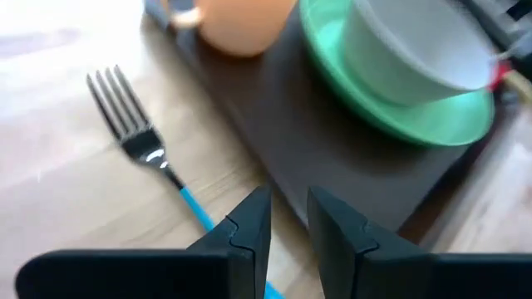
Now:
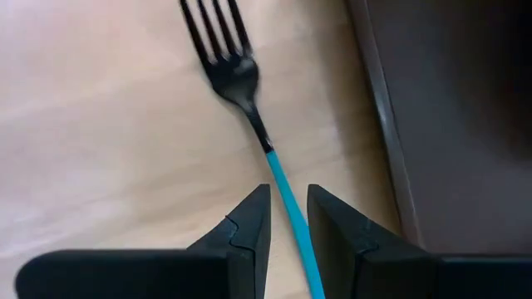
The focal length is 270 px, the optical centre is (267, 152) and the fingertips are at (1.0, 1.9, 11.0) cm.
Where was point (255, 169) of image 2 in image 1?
[174, 209]
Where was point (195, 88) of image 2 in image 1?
[116, 161]
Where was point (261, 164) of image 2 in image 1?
[178, 204]
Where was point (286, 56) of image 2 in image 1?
[179, 130]
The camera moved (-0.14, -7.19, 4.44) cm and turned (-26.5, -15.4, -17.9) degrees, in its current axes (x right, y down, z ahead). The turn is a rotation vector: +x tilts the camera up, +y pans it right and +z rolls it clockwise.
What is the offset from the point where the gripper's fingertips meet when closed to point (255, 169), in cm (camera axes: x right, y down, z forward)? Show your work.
Match in image 1: (174, 209)
Lens distortion: small
Without the rotation = (174, 209) rotated by (26.5, 15.4, 17.9) degrees = (256, 64)
Parallax in y = 64 - 169 = -105 px
Pixels from centre = 64 - 152 = -88 px
Depth = (focal length × move down - pixels from centre × move ahead) / parallax = (270 × (-7.19) - (-88) × 4.44) / (-105) = (-1941.3 - (-390.72)) / (-105) = -1550.58 / (-105) = 14.8 cm
Right of the camera = (x - centre x) × depth / focal length = (255 - 267) × 14.8 / 270 = -0.7 cm
Down from the camera = (y - centre y) × depth / focal length = (169 - 152) × 14.8 / 270 = 0.9 cm
Offset = (right, down, depth) - fingertips = (-0.7, 0.9, 14.8) - (1.0, 1.9, 11.0) = (-1.7, -1.0, 3.8) cm
Between the fingers? no
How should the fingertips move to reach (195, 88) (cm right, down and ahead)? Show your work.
Match in image 1: (116, 161)
Lens distortion: small
Without the rotation = (116, 161) rotated by (26.5, 15.4, 17.9) degrees = (212, -3)
Parallax in y = -3 - 88 = -91 px
Pixels from centre = -3 - 152 = -155 px
Depth = (focal length × move down - pixels from centre × move ahead) / parallax = (270 × (-7.19) - (-155) × 4.44) / (-91) = (-1941.3 - (-688.2)) / (-91) = -1253.1 / (-91) = 13.8 cm
Right of the camera = (x - centre x) × depth / focal length = (195 - 267) × 13.8 / 270 = -3.7 cm
Down from the camera = (y - centre y) × depth / focal length = (88 - 152) × 13.8 / 270 = -3.3 cm
Offset = (right, down, depth) - fingertips = (-3.7, -3.3, 13.8) - (1.0, 1.9, 11.0) = (-4.7, -5.2, 2.8) cm
Between the fingers? no
